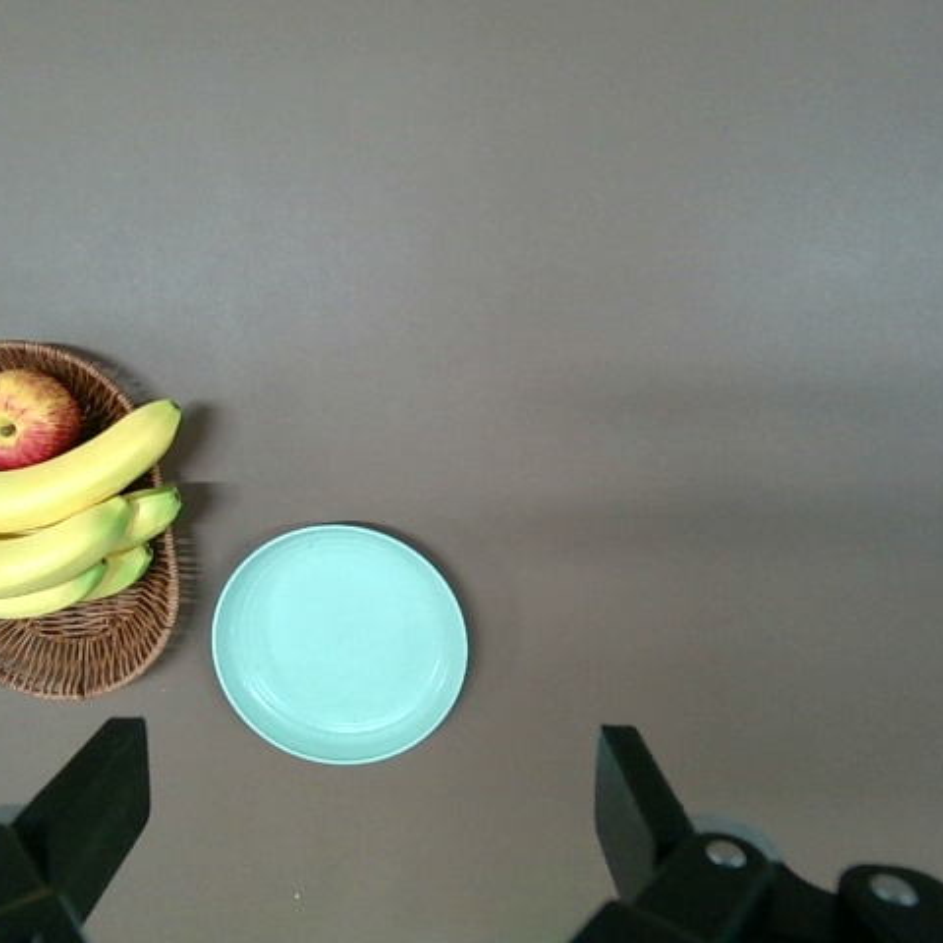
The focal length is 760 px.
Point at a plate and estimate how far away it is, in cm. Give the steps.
Location: (340, 637)
Edge pixels: (213, 644), (466, 644)
Apparent span = 466 − 213 = 253 px
Actual span ≈ 19.8 cm
Depth = focal length × actual span ÷ apparent span = 760 × 19.8 ÷ 253 = 59.5 cm
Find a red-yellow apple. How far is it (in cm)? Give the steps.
Location: (16, 417)
Edge pixels: (19, 370), (19, 466)
Apparent span = 466 − 370 = 96 px
Actual span ≈ 6.6 cm
Depth = focal length × actual span ÷ apparent span = 760 × 6.6 ÷ 96 = 52.2 cm
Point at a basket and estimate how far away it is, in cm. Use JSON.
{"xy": [77, 653], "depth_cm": 61.1}
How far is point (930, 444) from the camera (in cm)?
56.1
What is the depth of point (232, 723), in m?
0.632
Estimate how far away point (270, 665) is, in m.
0.613
